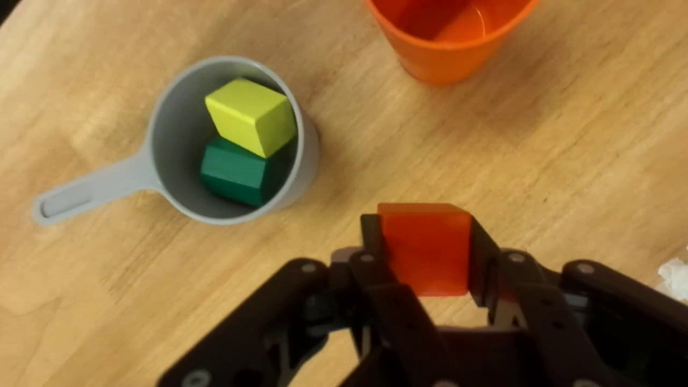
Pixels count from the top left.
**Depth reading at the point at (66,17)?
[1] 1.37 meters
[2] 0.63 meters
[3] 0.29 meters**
3

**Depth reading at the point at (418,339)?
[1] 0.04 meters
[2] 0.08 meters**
2

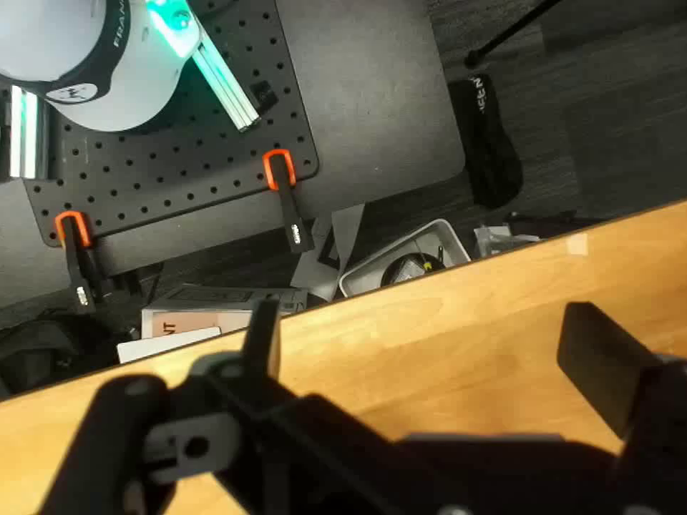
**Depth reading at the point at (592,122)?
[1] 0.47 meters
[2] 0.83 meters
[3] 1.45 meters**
3

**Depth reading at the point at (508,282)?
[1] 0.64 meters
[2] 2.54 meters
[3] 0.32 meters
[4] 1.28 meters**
1

